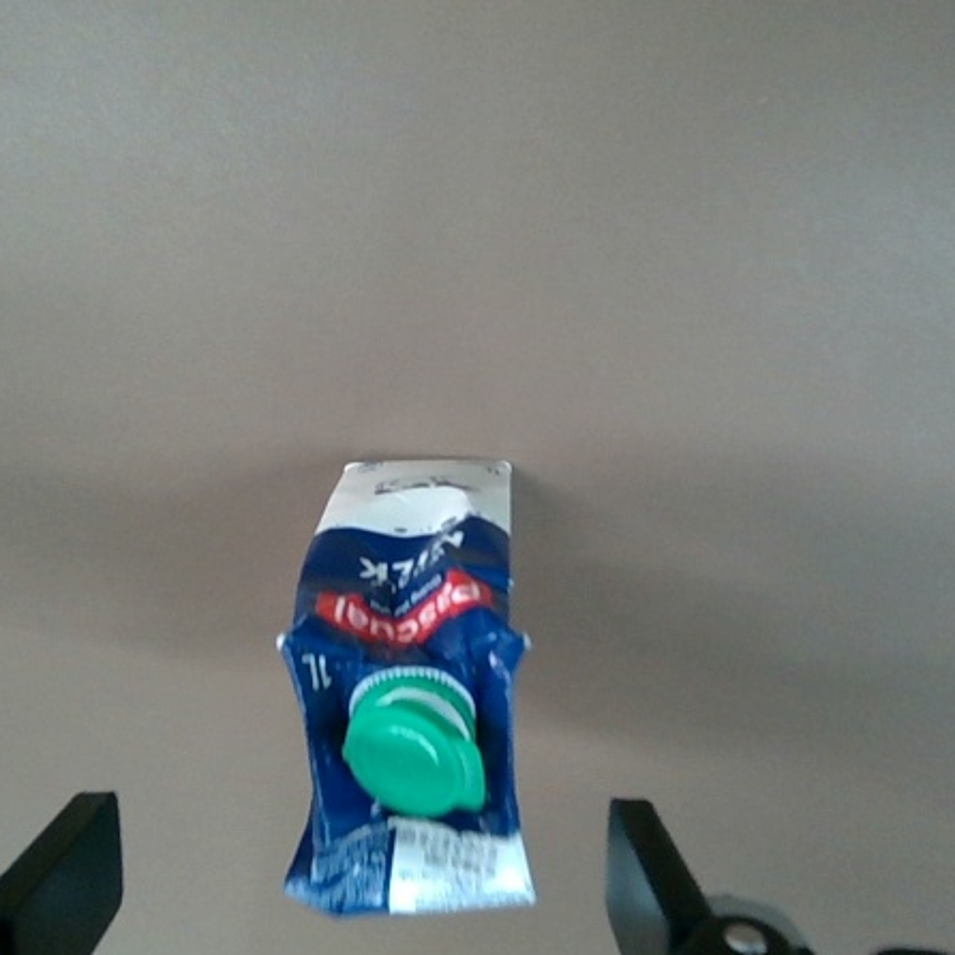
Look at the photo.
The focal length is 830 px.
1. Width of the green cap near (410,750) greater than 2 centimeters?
yes
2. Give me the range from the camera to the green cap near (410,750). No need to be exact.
19 centimeters
